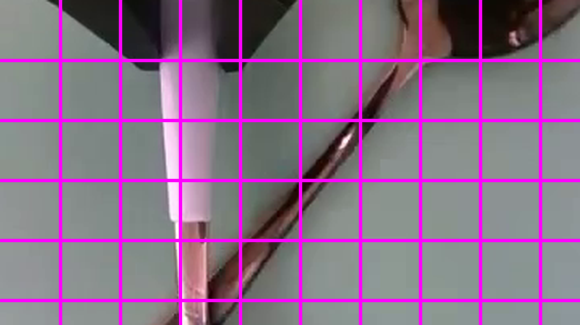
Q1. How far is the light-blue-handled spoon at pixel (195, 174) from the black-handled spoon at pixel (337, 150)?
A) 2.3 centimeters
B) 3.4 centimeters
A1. B) 3.4 centimeters

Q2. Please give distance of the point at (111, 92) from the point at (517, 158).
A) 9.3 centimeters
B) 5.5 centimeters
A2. A) 9.3 centimeters

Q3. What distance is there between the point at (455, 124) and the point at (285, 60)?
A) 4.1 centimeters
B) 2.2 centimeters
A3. A) 4.1 centimeters

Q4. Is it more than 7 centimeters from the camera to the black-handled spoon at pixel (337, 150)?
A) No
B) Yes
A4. B) Yes

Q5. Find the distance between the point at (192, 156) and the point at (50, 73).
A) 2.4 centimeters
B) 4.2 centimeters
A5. B) 4.2 centimeters

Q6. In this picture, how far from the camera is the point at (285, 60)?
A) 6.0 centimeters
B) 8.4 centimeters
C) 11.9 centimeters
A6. C) 11.9 centimeters

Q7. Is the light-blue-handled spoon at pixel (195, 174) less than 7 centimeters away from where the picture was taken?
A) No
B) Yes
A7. A) No

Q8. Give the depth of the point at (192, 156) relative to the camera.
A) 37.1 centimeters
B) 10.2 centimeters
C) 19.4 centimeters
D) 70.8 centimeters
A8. B) 10.2 centimeters

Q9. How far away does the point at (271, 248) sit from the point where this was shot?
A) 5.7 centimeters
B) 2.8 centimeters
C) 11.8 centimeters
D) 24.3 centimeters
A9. C) 11.8 centimeters

